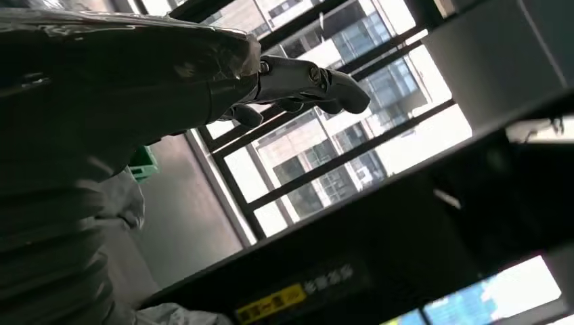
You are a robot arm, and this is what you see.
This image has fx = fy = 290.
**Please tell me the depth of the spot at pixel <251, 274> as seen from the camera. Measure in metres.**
About 0.371 metres.

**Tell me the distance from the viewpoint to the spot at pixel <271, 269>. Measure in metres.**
Its depth is about 0.365 metres.

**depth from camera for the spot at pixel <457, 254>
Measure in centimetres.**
31.5 centimetres, roughly.

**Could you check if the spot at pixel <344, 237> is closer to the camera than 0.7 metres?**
Yes.

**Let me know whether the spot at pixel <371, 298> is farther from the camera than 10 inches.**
Yes.

